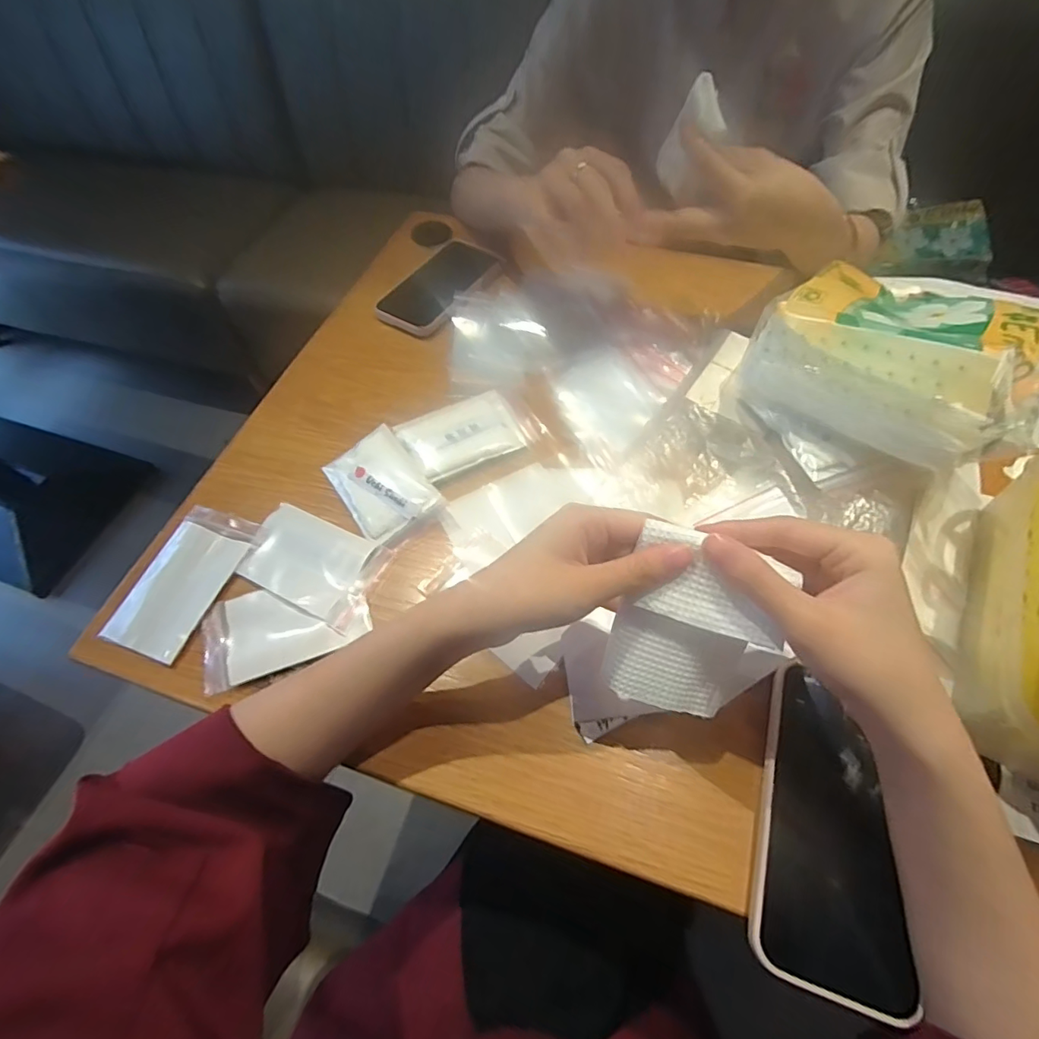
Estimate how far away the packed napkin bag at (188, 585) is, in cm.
38.4
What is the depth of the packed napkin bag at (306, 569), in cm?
38.7
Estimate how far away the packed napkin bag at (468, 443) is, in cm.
44.0
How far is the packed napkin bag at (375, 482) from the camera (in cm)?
41.7
